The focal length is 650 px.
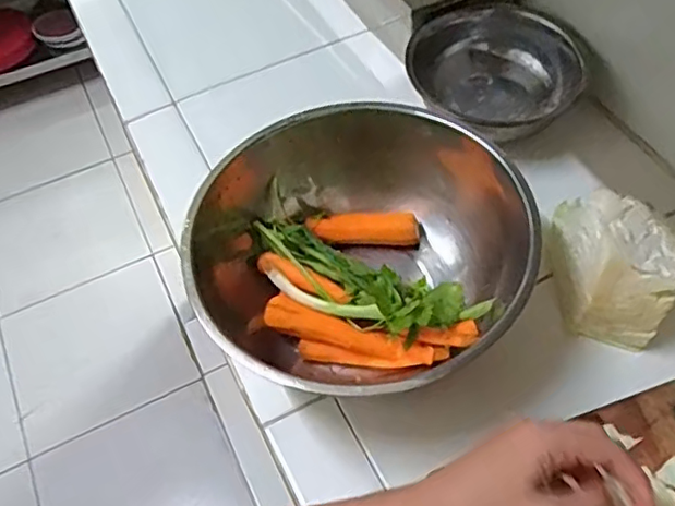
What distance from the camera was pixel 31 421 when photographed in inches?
61.63

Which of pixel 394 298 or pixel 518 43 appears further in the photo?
pixel 518 43

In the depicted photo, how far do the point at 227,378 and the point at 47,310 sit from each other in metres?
0.518

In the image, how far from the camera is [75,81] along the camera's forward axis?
219.1cm

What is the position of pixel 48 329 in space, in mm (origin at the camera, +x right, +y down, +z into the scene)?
(-717, 191, 1672)

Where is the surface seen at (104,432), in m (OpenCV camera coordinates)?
(-0.542, 0.418, 1.556)

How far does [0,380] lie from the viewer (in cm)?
199.1

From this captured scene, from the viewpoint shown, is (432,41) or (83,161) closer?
(432,41)

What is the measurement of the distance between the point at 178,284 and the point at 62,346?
0.319m

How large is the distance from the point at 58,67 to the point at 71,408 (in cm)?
117.2

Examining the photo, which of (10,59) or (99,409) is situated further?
(10,59)

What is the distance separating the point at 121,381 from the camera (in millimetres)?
1604

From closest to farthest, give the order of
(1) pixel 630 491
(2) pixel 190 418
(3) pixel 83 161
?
(1) pixel 630 491, (2) pixel 190 418, (3) pixel 83 161

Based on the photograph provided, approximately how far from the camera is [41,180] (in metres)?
2.039

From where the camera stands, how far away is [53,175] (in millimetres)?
2039

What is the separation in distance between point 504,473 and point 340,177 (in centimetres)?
32.2

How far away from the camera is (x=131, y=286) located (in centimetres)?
169.7

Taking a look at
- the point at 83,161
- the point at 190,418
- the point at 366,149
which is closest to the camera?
the point at 366,149

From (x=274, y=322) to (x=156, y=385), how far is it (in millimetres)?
1133

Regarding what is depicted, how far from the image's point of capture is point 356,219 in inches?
23.37

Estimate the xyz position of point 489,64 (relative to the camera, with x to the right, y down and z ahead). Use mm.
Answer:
(167, -207, 709)

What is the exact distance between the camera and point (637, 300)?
1.594ft

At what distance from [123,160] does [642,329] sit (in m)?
1.829
